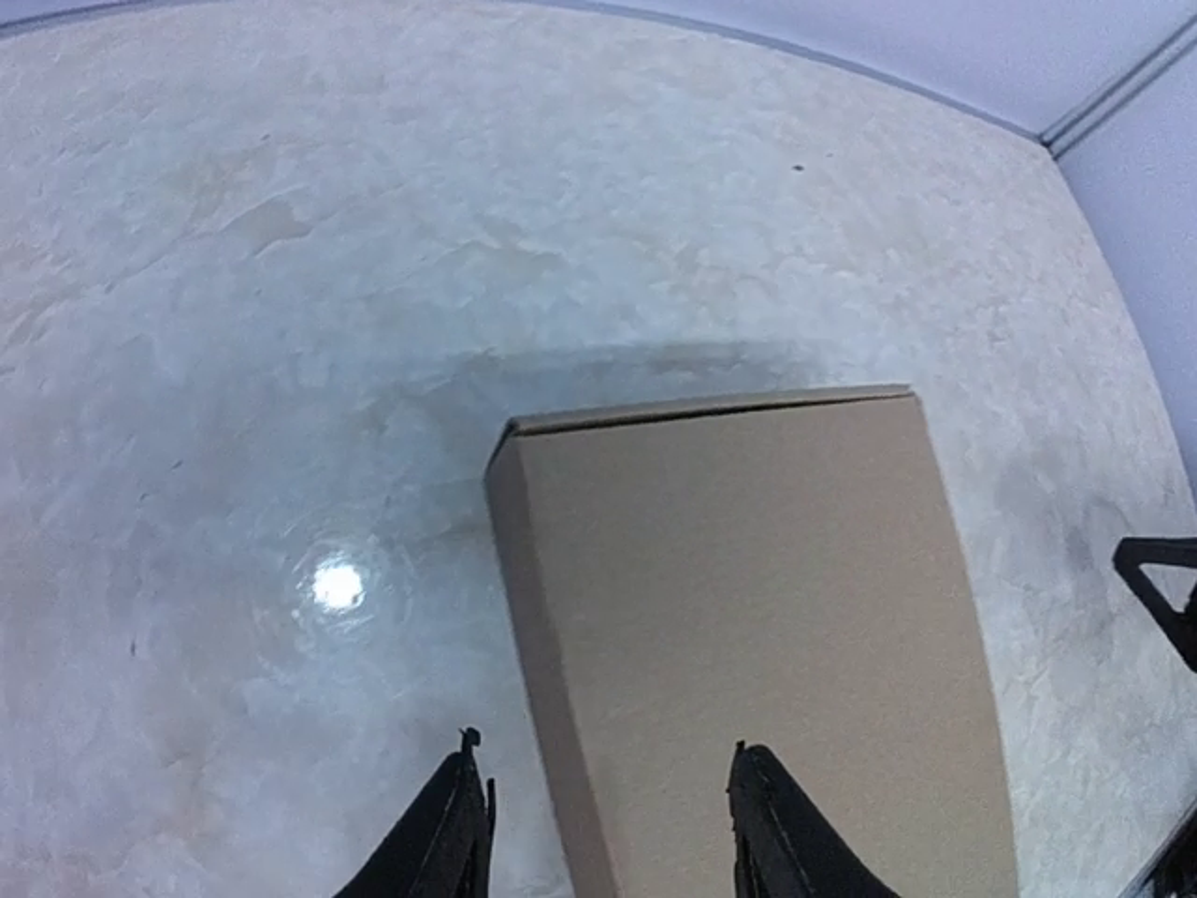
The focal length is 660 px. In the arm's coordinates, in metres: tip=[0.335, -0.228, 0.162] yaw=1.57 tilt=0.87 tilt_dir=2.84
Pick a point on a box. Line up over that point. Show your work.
Box: at (749, 618)
Spot straight below the gripper: (468, 727)
Gap right in the picture ~ 0.082 m
Gap up in the picture ~ 0.037 m
Picture right, in the arm's axes = (cos(yaw), sin(yaw)) = (cos(1.57), sin(1.57)) = (0.001, 1.000)
Picture up, in the arm's axes = (-sin(yaw), cos(yaw)) = (-1.000, 0.001)
Move = gap right * picture right + gap up * picture up = 0.082 * (0.001, 1.000) + 0.037 * (-1.000, 0.001) = (-0.037, 0.082) m
Goal = tip + move = (0.335, -0.228) + (-0.037, 0.082) = (0.298, -0.146) m
Distance to move = sqrt((-0.037)**2 + 0.082**2) = 0.090 m
Lined up already (within 0.02 m)? 0.090 >= 0.02, so no
